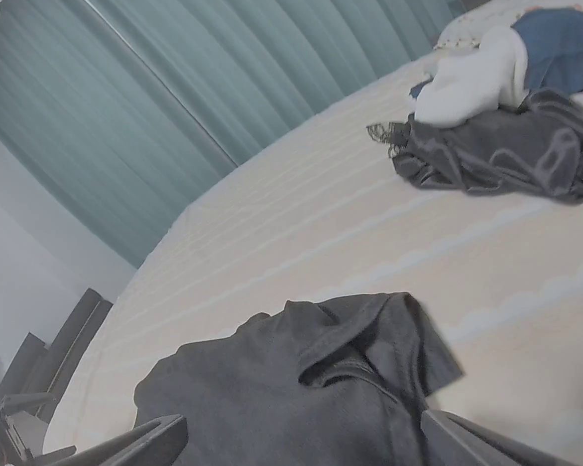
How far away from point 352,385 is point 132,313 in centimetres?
72.9

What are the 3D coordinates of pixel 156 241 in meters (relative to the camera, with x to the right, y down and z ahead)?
(-1.223, 0.040, 2.200)

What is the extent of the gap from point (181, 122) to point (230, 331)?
1.664 meters

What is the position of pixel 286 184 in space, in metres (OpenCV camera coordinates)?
(-0.012, -0.107, 0.581)

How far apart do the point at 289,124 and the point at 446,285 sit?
153.2cm

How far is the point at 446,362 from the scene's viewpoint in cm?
12.2

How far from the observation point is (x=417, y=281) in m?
0.184

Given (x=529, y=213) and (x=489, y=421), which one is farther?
(x=529, y=213)

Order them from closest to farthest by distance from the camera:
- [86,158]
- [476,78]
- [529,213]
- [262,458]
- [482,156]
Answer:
[262,458] → [529,213] → [482,156] → [476,78] → [86,158]

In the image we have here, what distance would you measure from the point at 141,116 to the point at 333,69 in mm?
1227

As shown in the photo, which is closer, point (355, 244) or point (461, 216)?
point (461, 216)

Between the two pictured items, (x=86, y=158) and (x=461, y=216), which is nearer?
(x=461, y=216)

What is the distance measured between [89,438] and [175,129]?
171.6cm

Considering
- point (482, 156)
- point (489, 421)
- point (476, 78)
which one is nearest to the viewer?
point (489, 421)

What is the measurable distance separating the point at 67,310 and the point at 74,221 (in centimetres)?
84.0

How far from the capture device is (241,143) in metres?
1.634

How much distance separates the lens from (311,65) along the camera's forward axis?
1.320 meters

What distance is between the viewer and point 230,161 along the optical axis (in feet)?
5.585

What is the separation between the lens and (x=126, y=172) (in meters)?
1.815

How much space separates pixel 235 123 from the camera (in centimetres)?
155.9

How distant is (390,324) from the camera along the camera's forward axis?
0.152 m

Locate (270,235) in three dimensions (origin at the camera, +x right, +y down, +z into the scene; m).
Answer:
(-0.034, 0.004, 0.419)

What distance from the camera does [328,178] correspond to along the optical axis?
454 mm
